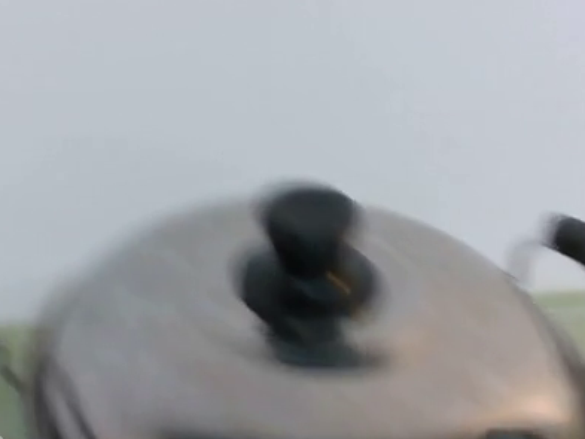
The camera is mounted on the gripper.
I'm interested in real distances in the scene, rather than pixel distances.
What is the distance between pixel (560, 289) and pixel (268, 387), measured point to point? ~37.0 centimetres
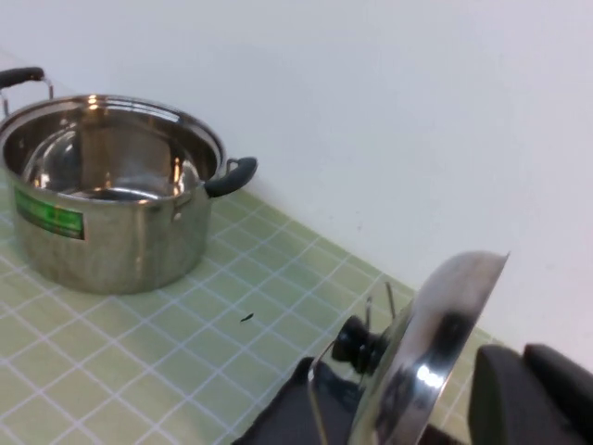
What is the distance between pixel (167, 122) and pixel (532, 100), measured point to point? ~41.2 centimetres
